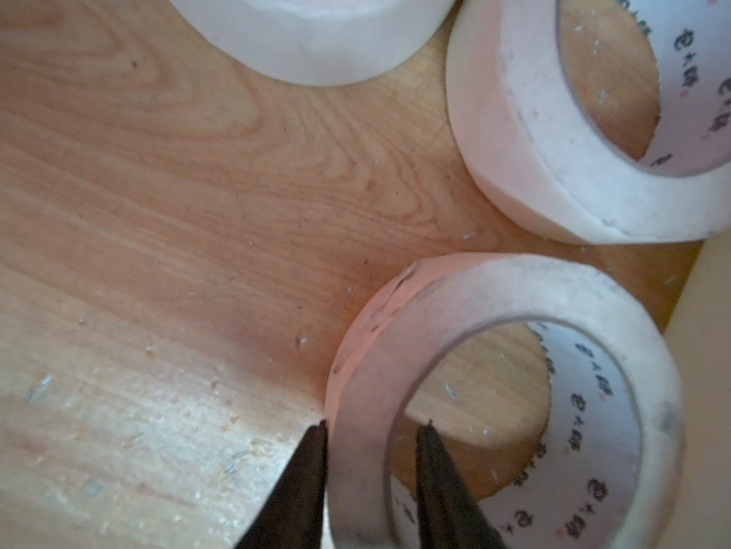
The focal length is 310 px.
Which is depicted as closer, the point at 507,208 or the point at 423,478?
the point at 423,478

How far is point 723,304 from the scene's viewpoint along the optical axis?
0.347 feet

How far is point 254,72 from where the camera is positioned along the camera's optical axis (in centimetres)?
10.5

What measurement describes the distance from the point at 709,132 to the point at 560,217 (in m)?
0.067

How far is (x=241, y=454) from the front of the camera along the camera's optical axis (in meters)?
0.113

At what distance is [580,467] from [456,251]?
0.083 m

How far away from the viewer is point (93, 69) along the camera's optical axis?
0.098 m

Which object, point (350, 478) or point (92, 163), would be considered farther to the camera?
point (92, 163)

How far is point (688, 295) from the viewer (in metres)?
0.121

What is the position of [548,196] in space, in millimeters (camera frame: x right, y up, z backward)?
(55, 22, -92)

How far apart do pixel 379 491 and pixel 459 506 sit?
0.020 metres

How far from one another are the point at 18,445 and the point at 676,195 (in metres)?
0.221

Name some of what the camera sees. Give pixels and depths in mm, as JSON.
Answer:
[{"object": "wooden table", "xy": [114, 238], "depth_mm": 102}]

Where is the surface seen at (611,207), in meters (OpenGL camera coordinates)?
(0.072, 0.018, -0.089)

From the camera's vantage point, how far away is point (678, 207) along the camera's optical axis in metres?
0.092

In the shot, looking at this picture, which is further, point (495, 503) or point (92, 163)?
point (495, 503)

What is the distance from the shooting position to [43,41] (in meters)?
0.096

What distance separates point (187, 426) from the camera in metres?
0.110
